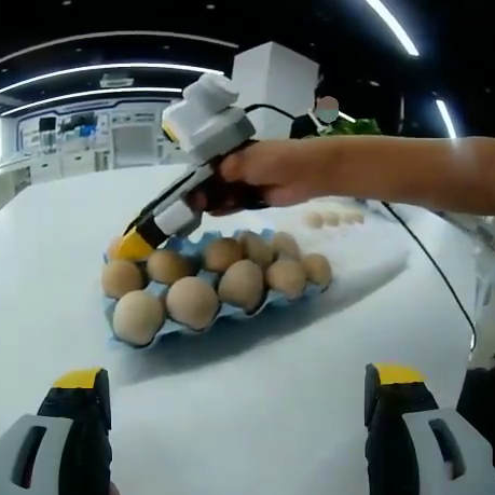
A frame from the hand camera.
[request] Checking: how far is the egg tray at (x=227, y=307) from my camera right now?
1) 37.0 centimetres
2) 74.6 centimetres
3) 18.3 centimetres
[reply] 3) 18.3 centimetres
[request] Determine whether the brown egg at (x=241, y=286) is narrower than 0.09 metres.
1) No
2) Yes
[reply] 2) Yes
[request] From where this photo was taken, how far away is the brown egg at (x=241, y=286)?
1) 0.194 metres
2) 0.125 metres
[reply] 1) 0.194 metres
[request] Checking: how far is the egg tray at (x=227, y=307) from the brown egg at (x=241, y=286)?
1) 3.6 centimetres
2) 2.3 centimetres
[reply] 2) 2.3 centimetres
